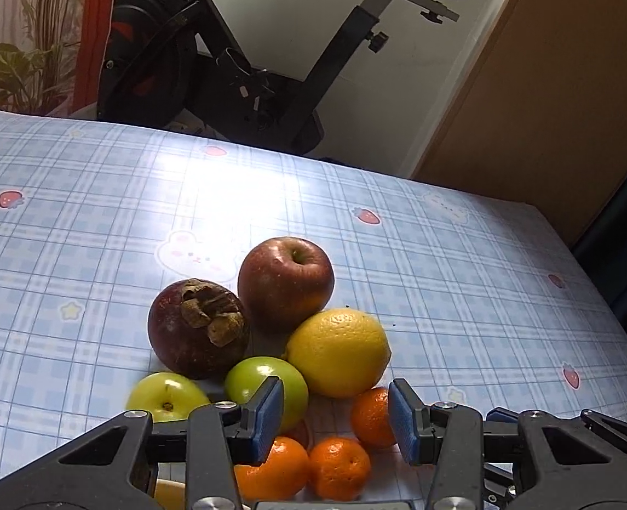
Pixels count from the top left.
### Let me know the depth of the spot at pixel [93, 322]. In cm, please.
about 24.0 cm

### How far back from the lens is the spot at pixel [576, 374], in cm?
about 34.7 cm

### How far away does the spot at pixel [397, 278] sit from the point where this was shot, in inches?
about 14.4 in

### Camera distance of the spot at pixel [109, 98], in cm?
about 106.0 cm

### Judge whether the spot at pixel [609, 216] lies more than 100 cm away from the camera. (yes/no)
no

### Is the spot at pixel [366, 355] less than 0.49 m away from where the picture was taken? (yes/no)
yes

